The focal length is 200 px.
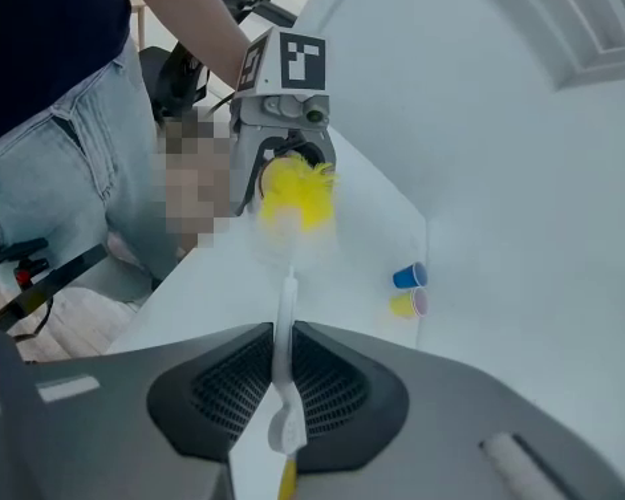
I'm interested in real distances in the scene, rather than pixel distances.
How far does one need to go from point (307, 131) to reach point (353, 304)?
0.385 metres

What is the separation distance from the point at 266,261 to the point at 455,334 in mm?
522

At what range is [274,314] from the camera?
358 mm

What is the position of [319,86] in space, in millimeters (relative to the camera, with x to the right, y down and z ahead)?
(11, -158, 157)

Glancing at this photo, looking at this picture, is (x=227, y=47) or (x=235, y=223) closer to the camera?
(x=227, y=47)

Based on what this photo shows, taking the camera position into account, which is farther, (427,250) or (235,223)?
(427,250)

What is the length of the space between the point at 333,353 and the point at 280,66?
0.206 m

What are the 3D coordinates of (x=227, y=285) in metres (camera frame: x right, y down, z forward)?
(-0.145, 0.065, 0.327)

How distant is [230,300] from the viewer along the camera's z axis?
0.323 m

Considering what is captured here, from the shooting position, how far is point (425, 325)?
0.565m

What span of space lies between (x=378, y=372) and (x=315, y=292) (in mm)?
362

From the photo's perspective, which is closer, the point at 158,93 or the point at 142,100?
the point at 142,100

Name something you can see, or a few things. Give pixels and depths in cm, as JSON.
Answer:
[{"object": "thin white handle", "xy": [283, 346], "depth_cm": 10.9}]

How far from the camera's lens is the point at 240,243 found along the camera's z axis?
362mm

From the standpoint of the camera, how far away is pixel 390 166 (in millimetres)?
1021

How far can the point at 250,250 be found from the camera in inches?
14.55

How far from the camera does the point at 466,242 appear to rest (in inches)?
23.88

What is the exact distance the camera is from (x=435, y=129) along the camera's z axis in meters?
0.790
